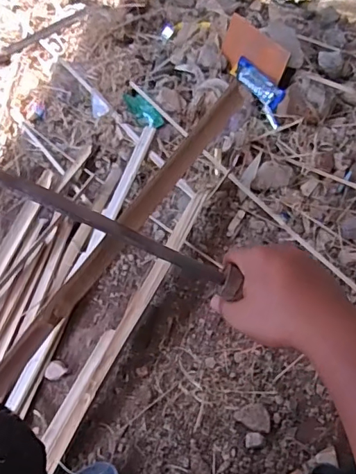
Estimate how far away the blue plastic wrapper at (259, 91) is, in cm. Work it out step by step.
Opposite edges: (237, 66), (279, 124)
Real size ≈ 16.2 cm
Size in pixels = √((279 - 237)² + (124 - 66)²) = 72 px
Focal length ≈ 480 px
Distance from the camera = focal length · real size / size in pixels = 480 · 16.2 / 72 = 108.0 cm
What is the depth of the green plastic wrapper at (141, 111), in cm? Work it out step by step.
Opposite edges: (124, 94), (158, 129)
Real size ≈ 11.1 cm
Size in pixels = √((158 - 124)² + (129 - 94)²) = 49 px
Distance from the camera = focal length · real size / size in pixels = 480 · 11.1 / 49 = 108.7 cm
